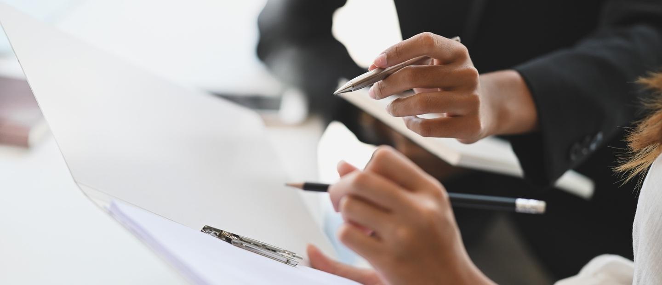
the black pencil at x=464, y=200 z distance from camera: 448 mm
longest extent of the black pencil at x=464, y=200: 190 mm
